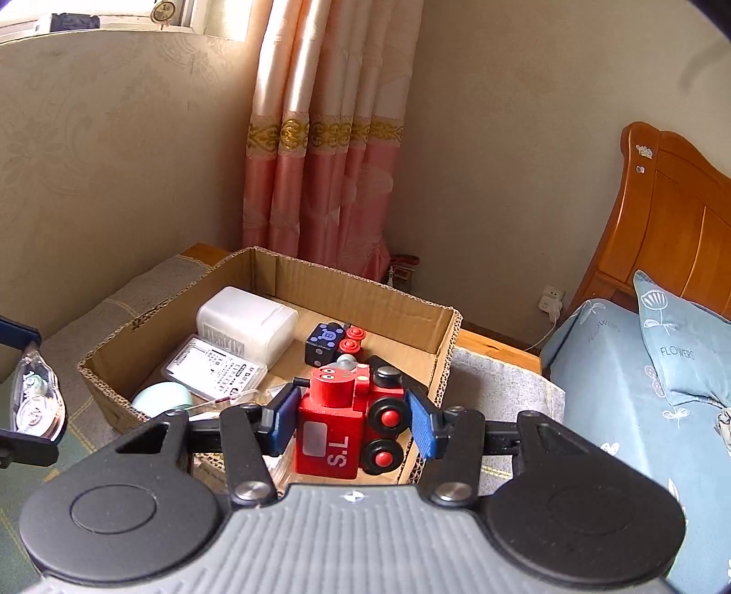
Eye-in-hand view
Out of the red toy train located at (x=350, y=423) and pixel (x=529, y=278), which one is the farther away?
Pixel (x=529, y=278)
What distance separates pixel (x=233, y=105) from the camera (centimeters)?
50.1 centimeters
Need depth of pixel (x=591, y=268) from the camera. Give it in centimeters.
90.6 centimeters
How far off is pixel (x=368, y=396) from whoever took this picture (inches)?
5.0 inches
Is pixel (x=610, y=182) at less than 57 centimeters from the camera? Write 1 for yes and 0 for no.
0
